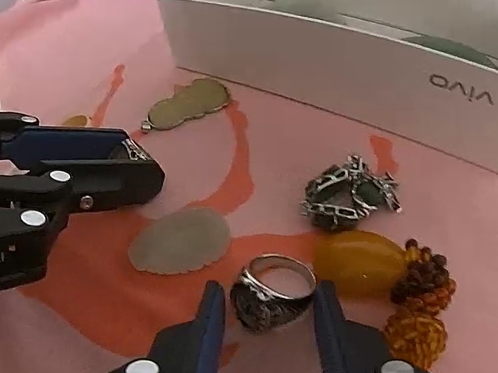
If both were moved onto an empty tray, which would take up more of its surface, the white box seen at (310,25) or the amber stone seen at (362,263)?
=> The white box
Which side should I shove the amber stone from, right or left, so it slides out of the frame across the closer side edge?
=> Left
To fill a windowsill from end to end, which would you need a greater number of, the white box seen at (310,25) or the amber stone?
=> The amber stone
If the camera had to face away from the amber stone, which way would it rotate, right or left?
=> Left
